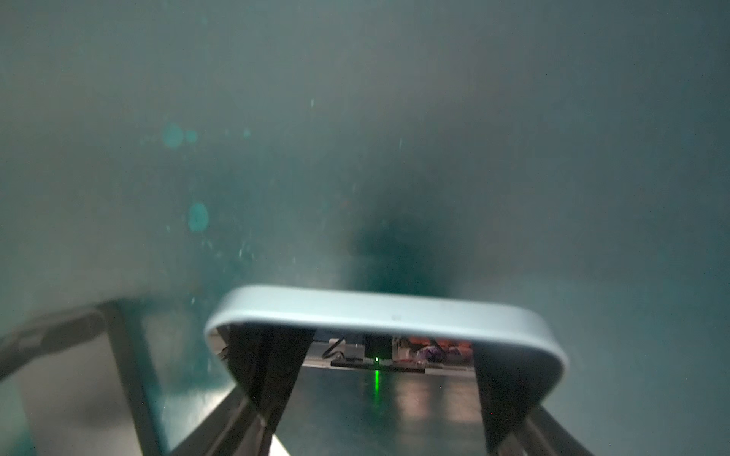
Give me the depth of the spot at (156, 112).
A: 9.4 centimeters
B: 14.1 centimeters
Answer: B
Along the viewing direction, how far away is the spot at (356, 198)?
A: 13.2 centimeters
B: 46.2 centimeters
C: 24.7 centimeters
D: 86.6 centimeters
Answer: A
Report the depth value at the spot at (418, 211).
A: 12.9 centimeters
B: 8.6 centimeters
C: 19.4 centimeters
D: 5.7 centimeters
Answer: A
